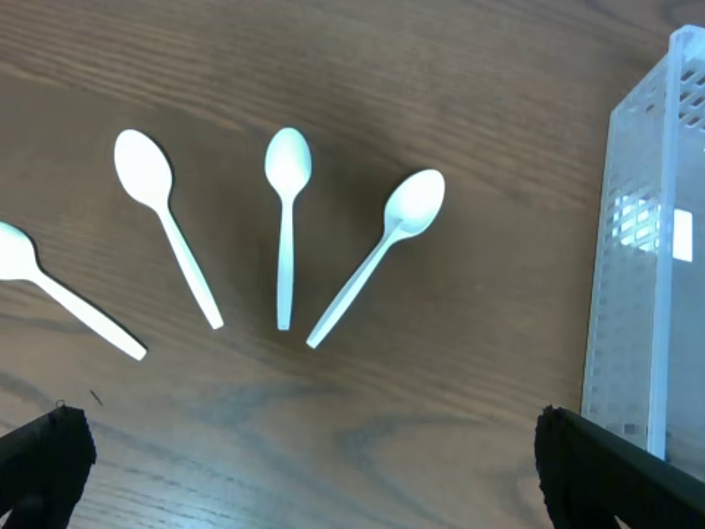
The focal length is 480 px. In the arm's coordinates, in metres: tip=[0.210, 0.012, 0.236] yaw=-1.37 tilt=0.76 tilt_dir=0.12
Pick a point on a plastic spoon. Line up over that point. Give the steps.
Plastic spoon: pixel (143, 166)
Where the gripper would land: (276, 420)
Offset right in the image ≈ -0.109 m
Offset up in the image ≈ 0.183 m
Image right, in the arm's axes = (cos(yaw), sin(yaw)) = (cos(-1.37), sin(-1.37)) = (0.199, -0.980)
Image up, in the arm's axes = (-sin(yaw), cos(yaw)) = (0.980, 0.199)
Move = offset right × image right + offset up × image up = -0.109 × (0.199, -0.980) + 0.183 × (0.980, 0.199) = (0.158, 0.143) m
Target = tip + move = (0.210, 0.012) + (0.158, 0.143) = (0.368, 0.155) m
Distance to move = √(0.158² + 0.143²) = 0.213 m
Lined up to begin with (within 0.02 m)? 0.213 ≥ 0.02, so no
